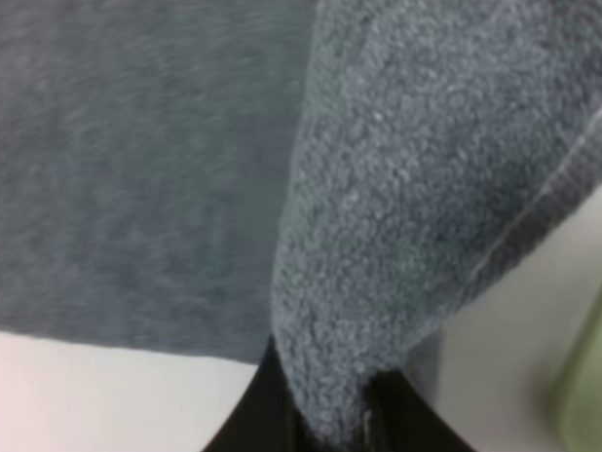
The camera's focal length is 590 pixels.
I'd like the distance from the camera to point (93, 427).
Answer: 9.5 inches
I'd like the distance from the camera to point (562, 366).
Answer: 10.4 inches
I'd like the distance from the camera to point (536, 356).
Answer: 10.2 inches
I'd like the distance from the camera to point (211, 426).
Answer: 9.8 inches
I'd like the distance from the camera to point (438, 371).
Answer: 10.1 inches
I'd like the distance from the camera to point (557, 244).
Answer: 9.6 inches
